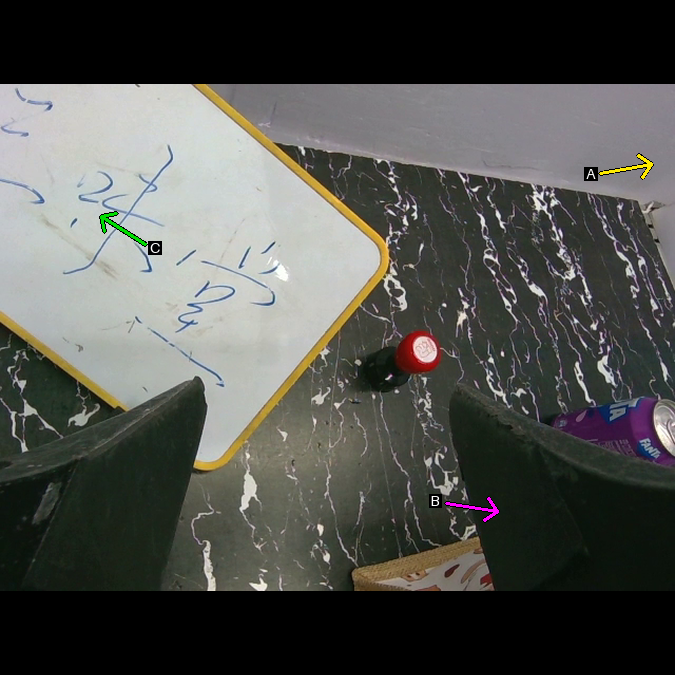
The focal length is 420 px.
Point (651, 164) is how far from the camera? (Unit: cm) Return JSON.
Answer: {"estimate_cm": 63.2}
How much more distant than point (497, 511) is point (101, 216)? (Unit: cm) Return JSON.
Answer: {"estimate_cm": 17.0}
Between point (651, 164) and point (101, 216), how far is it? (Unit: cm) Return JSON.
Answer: {"estimate_cm": 76.6}
